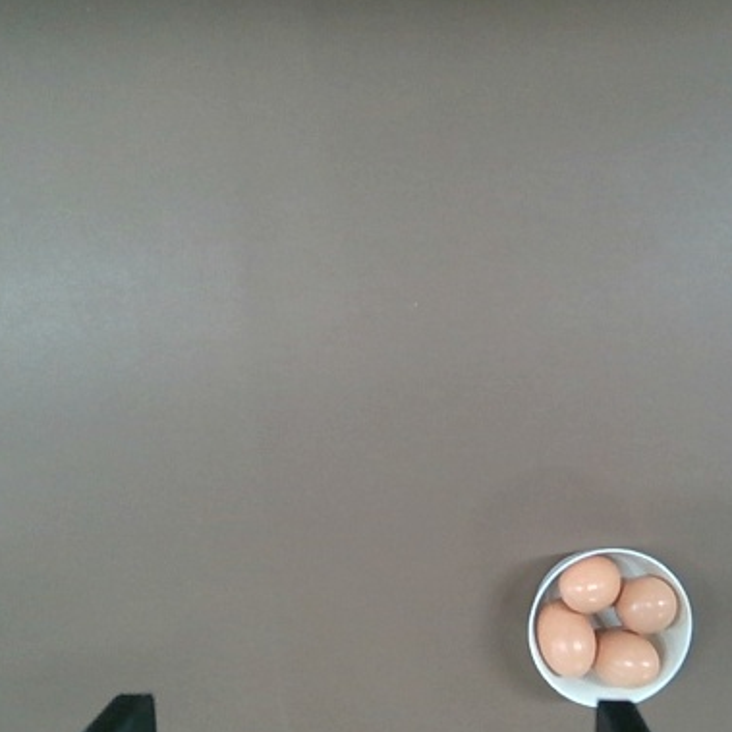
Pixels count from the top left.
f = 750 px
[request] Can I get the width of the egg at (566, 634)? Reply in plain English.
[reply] The width across the egg at (566, 634) works out to 1.6 in.
